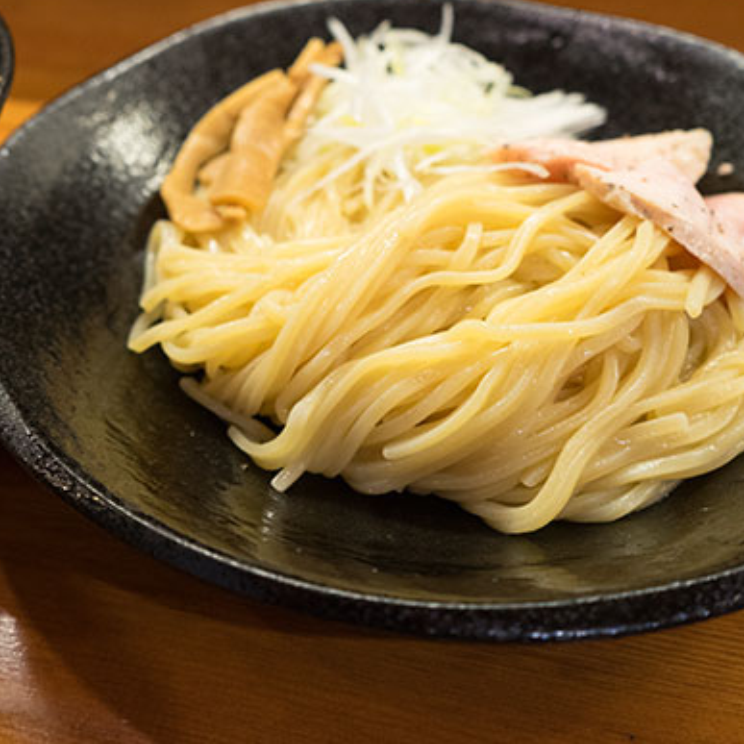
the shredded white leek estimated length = 83 millimeters
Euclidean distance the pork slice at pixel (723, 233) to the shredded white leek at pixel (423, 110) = 93 millimeters
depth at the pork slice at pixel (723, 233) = 402 millimeters
